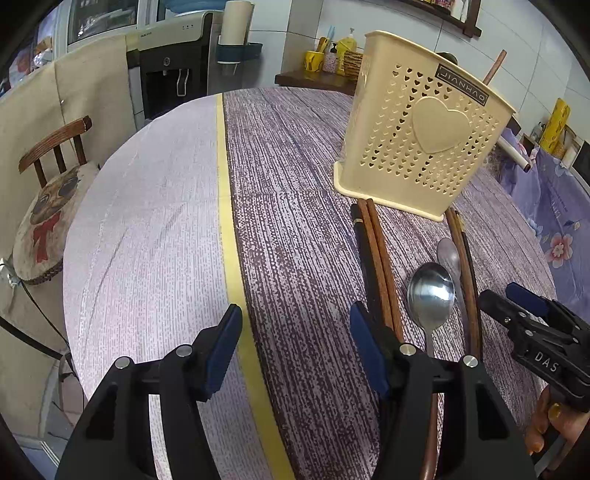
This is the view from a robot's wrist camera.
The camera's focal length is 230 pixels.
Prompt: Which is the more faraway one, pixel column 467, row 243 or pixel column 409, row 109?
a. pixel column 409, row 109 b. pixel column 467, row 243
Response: b

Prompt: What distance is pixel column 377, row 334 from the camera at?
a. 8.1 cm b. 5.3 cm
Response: a

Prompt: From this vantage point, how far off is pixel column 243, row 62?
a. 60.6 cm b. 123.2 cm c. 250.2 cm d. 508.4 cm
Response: a

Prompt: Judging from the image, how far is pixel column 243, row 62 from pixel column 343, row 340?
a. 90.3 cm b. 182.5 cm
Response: a

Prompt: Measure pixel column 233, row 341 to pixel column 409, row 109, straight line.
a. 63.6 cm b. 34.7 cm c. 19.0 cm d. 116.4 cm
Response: c

